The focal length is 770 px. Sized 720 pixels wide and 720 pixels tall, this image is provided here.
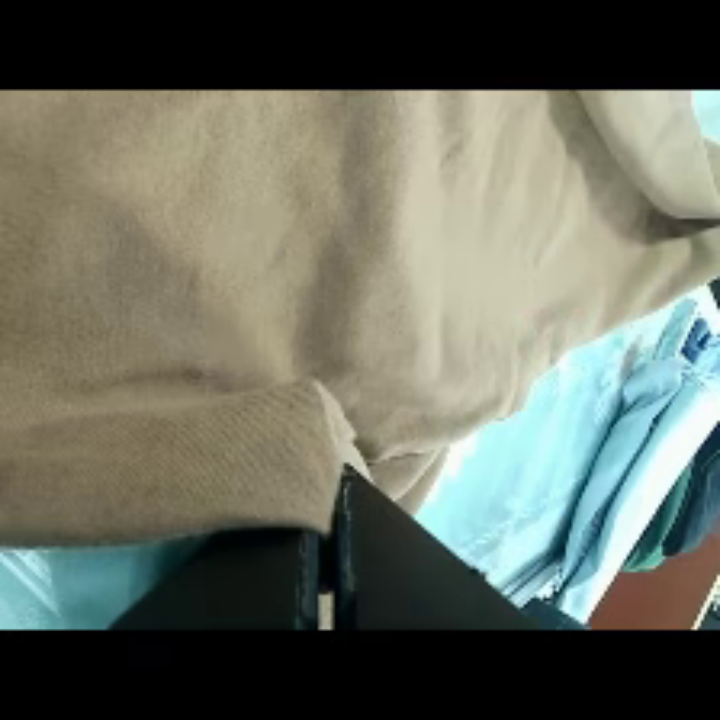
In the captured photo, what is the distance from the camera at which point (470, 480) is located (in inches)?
16.53

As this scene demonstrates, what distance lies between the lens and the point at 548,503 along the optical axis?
1.872 feet

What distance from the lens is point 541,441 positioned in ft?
1.62

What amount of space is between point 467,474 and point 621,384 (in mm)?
246

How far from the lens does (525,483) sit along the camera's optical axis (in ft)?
1.65

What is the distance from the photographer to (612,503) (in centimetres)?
64.6

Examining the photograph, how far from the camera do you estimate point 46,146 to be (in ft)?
0.46

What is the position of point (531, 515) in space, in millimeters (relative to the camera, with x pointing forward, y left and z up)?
(550, -140, -102)

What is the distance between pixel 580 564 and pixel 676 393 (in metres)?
0.17

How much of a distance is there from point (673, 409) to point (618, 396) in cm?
6.0

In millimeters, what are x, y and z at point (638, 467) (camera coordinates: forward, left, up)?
(640, -251, -79)

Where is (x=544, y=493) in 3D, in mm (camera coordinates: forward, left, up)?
(554, -150, -87)

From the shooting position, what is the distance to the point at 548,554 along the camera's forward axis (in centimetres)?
63.9

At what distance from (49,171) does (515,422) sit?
0.34 metres

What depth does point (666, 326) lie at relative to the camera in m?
0.64

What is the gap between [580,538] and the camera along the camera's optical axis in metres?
0.65

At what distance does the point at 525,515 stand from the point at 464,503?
0.13 meters
